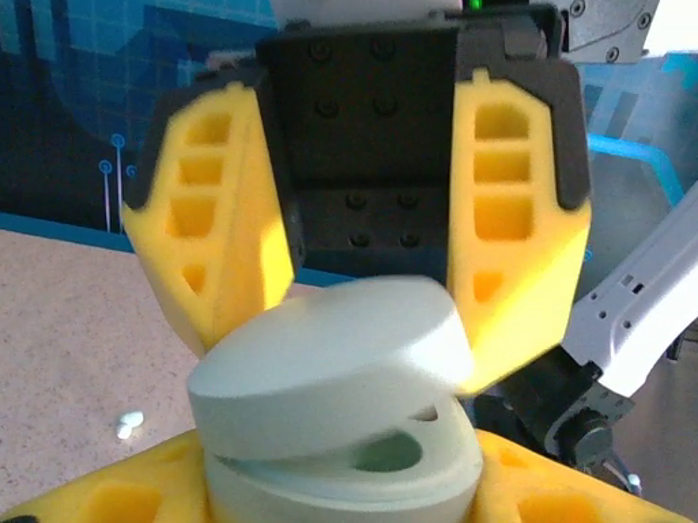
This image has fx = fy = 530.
Relative to the spot at (472, 131), the spot at (625, 476) is further back by 376 mm.
The distance from the camera to the earbud seen at (128, 423) is 440 mm.
The segment joining the charging case seen at (335, 492) and the earbud seen at (128, 423) has a length of 436 mm.
The charging case seen at (335, 492) has a depth from the camera of 61 mm.
In the real scene, the spot at (472, 131) and the spot at (368, 127) are separated by 45 mm, point to point.
From the lens, the spot at (8, 398) is about 450 mm away.
